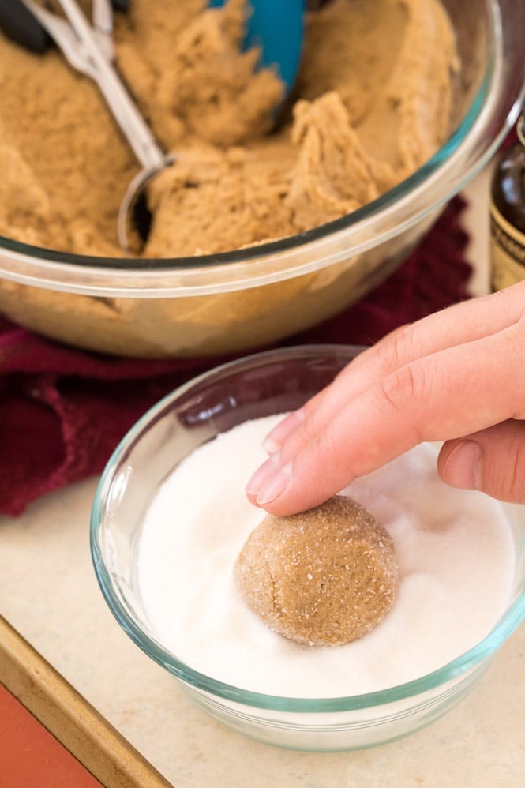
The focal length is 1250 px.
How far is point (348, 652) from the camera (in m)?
0.300
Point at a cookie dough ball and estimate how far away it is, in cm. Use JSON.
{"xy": [319, 572], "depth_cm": 30.1}
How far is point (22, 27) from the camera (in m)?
0.397
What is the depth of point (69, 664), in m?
0.339
